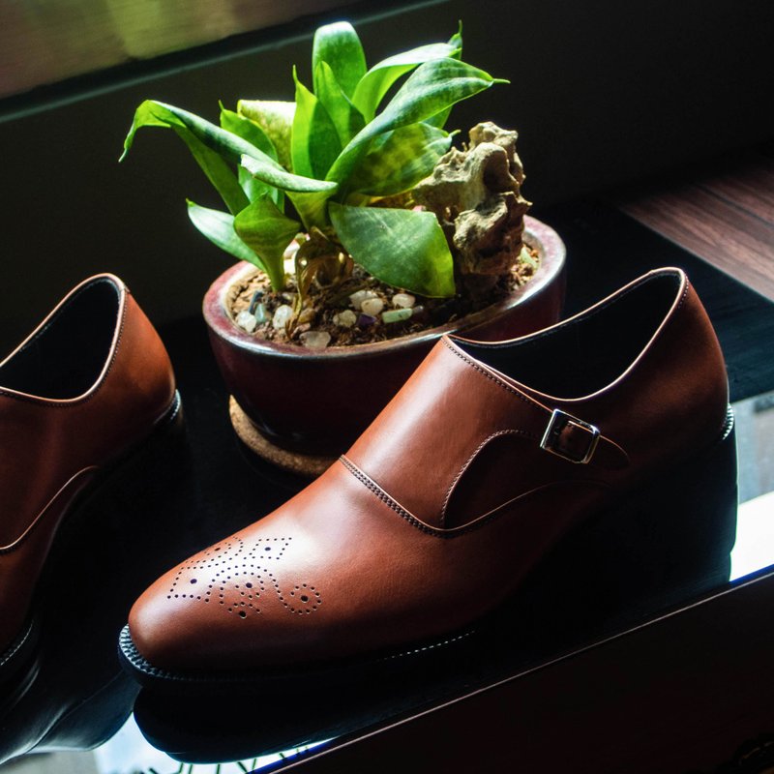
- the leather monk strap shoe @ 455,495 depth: 22.8 in
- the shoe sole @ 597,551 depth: 24.5 in
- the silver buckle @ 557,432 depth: 22.6 in
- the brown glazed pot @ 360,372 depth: 26.3 in
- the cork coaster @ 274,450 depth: 28.8 in
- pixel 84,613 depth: 25.9 in
